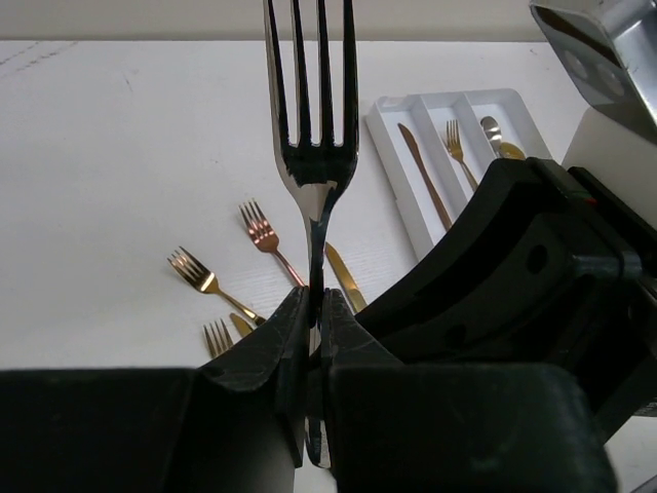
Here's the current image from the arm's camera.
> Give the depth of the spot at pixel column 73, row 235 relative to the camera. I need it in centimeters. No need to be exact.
39 cm
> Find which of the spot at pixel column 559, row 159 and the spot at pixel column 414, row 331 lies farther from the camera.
the spot at pixel column 559, row 159
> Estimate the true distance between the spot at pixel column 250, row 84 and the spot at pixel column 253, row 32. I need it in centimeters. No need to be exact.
9 cm
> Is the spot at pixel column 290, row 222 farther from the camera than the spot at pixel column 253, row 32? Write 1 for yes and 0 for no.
0
